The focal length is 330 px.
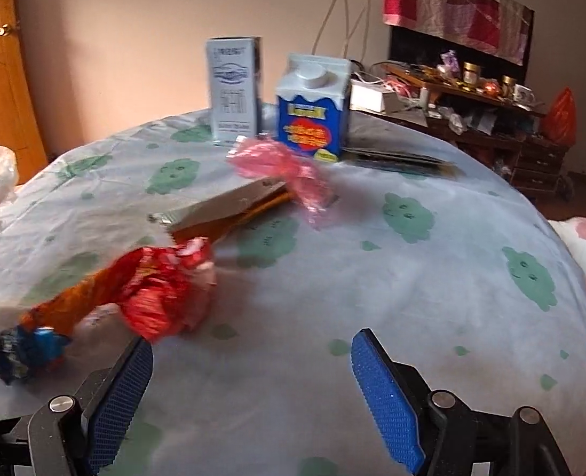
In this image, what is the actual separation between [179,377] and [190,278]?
0.176 ft

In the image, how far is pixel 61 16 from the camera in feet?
3.668

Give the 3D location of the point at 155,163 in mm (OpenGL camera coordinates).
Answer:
(-147, 83, -329)

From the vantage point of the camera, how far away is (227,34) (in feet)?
4.587

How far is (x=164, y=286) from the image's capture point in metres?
0.159

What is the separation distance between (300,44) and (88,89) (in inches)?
45.76

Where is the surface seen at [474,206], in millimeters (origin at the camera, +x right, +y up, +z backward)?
(178, 32, -285)

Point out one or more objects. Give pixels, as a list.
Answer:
- cluttered cabinet (467,100)

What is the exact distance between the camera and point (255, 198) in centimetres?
25.8

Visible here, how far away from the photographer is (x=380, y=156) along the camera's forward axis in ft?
1.115

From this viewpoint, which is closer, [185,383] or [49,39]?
[185,383]

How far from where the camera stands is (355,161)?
353 mm

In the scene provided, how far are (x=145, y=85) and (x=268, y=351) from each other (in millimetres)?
1755

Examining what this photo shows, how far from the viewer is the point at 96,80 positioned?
55.12 inches

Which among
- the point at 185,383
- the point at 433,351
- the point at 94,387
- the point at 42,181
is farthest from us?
the point at 42,181

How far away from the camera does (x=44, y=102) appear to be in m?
1.381

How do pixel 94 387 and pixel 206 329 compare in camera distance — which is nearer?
pixel 94 387

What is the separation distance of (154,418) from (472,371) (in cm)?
16.5
